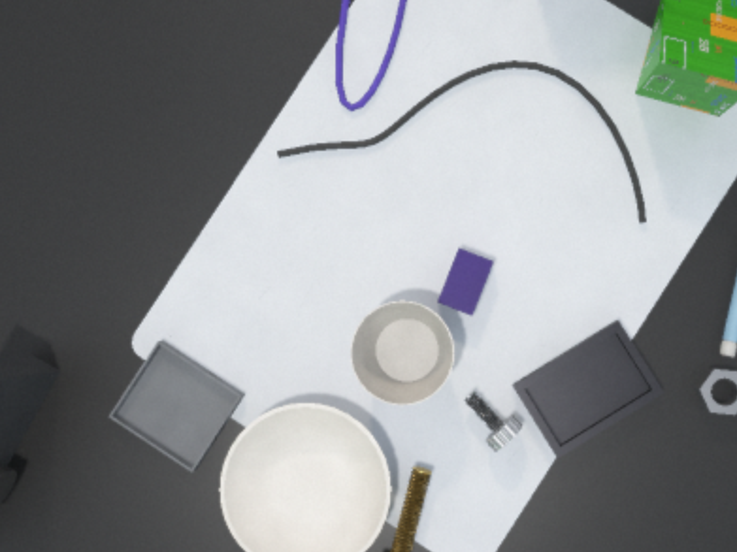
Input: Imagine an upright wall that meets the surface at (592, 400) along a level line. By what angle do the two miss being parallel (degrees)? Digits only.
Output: 90
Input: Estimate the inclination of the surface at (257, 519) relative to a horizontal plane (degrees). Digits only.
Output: 44
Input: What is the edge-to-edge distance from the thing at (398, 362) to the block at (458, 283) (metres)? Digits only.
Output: 0.014
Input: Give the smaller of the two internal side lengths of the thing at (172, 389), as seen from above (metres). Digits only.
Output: 0.065
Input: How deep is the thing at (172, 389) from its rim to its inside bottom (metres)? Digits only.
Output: 0.009
